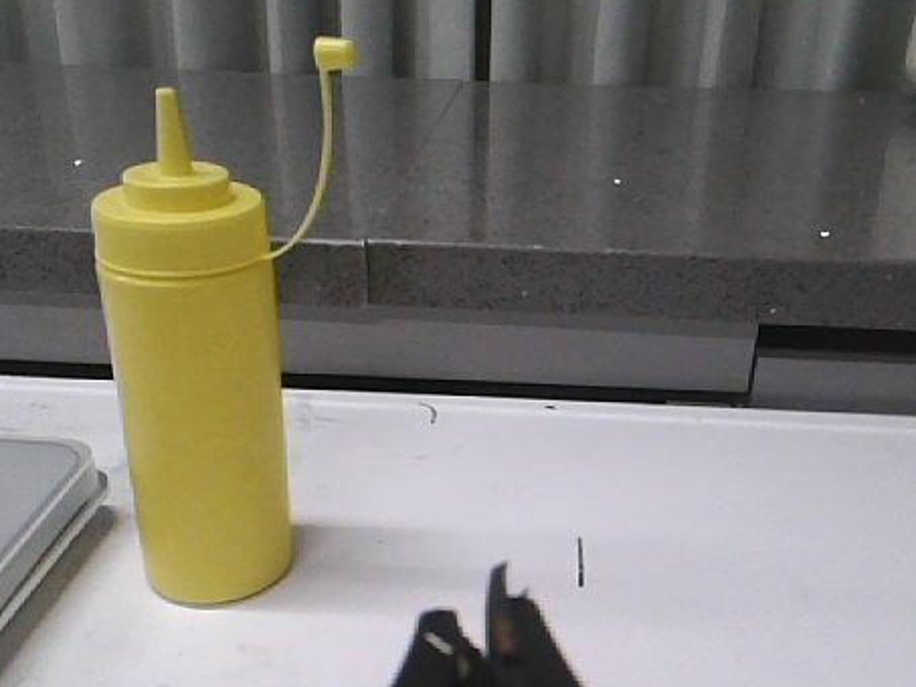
How should I move — left/right, up/down — so the gripper aims at the bottle at pixel (182, 249)?
A. 4.0 inches to the right / 0.1 inches up
B. 4.0 inches to the left / 0.1 inches up
Answer:
B.
how much further does the gripper need to advance to be level with the bottle at pixel (182, 249)
A. 6.8 inches
B. 19.0 inches
C. 9.6 inches
D. 13.5 inches
Answer:
C.
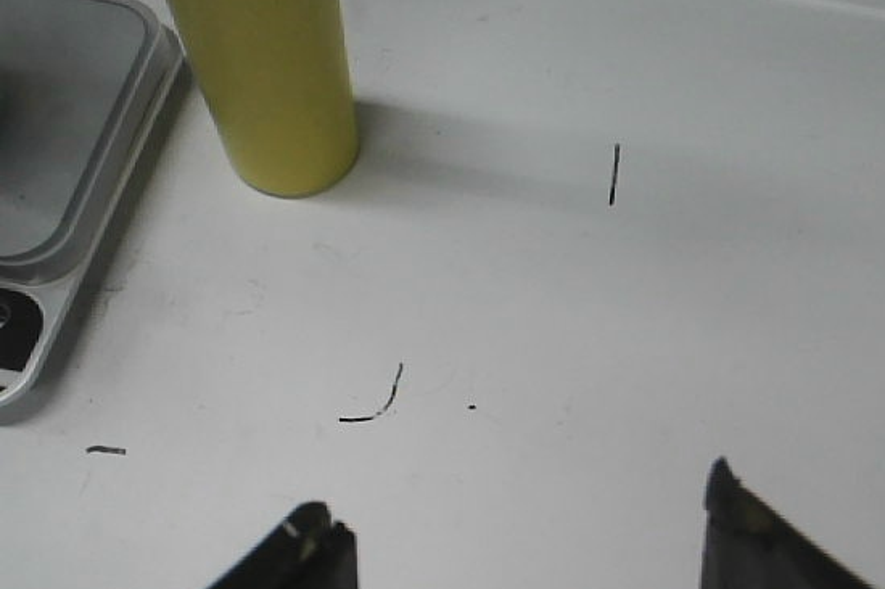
How should I move — left/right, up/down — so the gripper aims at the cup at pixel (259, 29)?
A. 3.7 inches to the right / 2.9 inches up
B. 3.7 inches to the right / 2.9 inches down
C. 3.7 inches to the left / 2.9 inches down
D. 3.7 inches to the left / 2.9 inches up
Answer:
D.
how much further does the gripper need to advance to be level with the scale at pixel (90, 65)
A. 5.9 inches
B. 20.3 inches
C. 10.9 inches
D. 37.6 inches
Answer:
C.
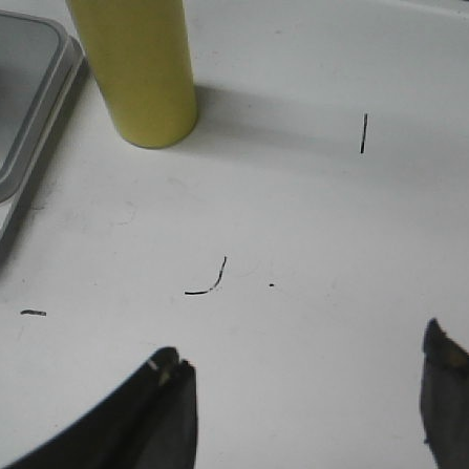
How should I move — left/right, up/down — so the gripper aims at the scale at pixel (22, 62)?
A. 7.6 inches to the left / 2.3 inches down
B. 7.6 inches to the right / 2.3 inches up
C. 7.6 inches to the right / 2.3 inches down
D. 7.6 inches to the left / 2.3 inches up
Answer:
D.
how much further does the gripper need to advance to be level with the cup at pixel (134, 39)
A. 8.3 inches
B. 12.0 inches
Answer:
A.
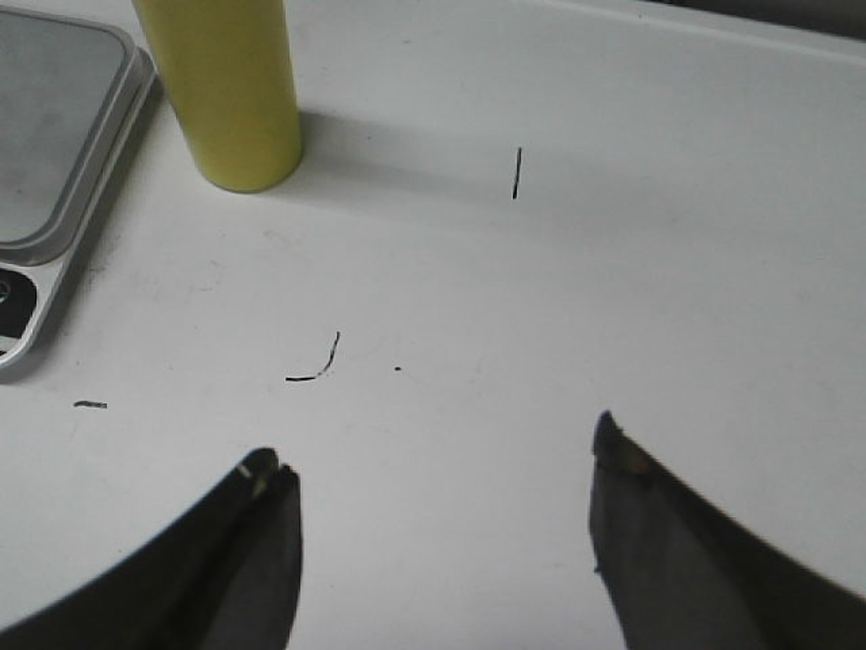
How should I move — left/right, up/down — so the gripper aims at the scale at pixel (76, 80)?
A. 7.6 inches to the right / 2.3 inches down
B. 7.6 inches to the left / 2.3 inches up
C. 7.6 inches to the right / 2.3 inches up
D. 7.6 inches to the left / 2.3 inches down
Answer:
B.
how much further does the gripper need to advance to be level with the scale at pixel (76, 80)
A. 10.9 inches
B. 20.5 inches
Answer:
A.
